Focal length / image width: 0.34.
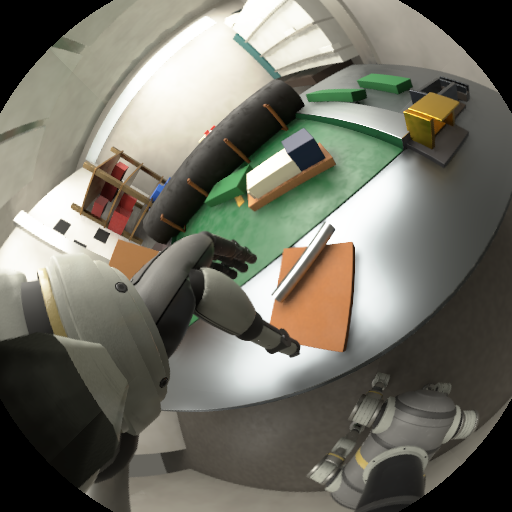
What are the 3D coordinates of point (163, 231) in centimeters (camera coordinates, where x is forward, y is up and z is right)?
(90.0, 13.9, -52.4)

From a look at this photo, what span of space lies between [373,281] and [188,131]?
3.216 metres

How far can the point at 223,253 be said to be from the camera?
0.136 m

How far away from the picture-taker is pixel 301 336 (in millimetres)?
292

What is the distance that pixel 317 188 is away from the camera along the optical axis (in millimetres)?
430

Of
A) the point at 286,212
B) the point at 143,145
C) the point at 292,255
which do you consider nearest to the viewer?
the point at 292,255

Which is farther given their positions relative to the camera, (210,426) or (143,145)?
(143,145)

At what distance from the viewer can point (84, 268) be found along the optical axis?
0.030 meters

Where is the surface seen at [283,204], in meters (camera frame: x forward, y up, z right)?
(0.492, 0.149, 0.080)

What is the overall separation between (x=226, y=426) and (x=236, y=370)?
1.412 meters

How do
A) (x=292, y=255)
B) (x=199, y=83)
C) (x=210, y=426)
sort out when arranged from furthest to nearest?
1. (x=199, y=83)
2. (x=210, y=426)
3. (x=292, y=255)

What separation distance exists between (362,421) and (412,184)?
0.655 m

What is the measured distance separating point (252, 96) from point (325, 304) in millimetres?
929

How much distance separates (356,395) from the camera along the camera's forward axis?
2.176 ft

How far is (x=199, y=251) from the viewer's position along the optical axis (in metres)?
0.089

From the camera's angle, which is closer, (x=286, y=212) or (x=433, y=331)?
(x=286, y=212)

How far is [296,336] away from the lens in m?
0.298

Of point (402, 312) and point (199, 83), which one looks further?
point (199, 83)

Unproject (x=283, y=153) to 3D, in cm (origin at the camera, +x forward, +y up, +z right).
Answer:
(46.0, 30.4, 8.2)

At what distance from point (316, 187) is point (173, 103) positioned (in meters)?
3.025

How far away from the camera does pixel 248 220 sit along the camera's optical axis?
57.1 cm

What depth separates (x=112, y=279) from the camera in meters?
0.038

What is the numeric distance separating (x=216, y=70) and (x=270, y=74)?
0.894m
